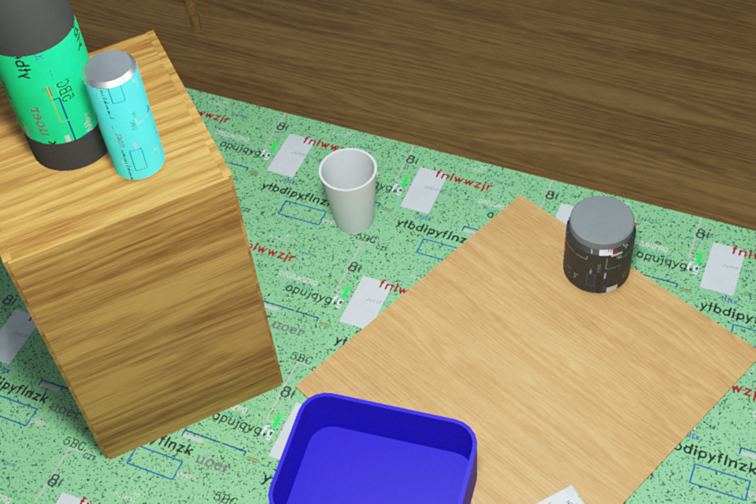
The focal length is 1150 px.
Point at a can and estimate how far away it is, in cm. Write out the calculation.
Position in the image: (124, 114)
Edge pixels: (103, 52), (144, 178)
Apparent size = √((144 - 103)² + (178 - 52)²) = 133 px
Real size ≈ 13.7 cm
Distance = focal length · real size / apparent size = 1150 · 13.7 / 133 = 118.5 cm
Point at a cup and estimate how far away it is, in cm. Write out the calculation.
Position in the image: (350, 175)
Edge pixels: (348, 148), (348, 233)
Apparent size = 233 - 148 = 85 px
Real size ≈ 12.0 cm
Distance = focal length · real size / apparent size = 1150 · 12.0 / 85 = 162.4 cm
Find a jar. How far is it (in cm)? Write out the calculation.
Position in the image: (599, 244)
Edge pixels: (593, 292), (605, 196)
Apparent size = √((605 - 593)² + (292 - 196)²) = 97 px
Real size ≈ 12.7 cm
Distance = focal length · real size / apparent size = 1150 · 12.7 / 97 = 150.6 cm
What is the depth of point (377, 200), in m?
1.65
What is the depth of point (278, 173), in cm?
170.1
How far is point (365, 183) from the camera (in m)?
1.53
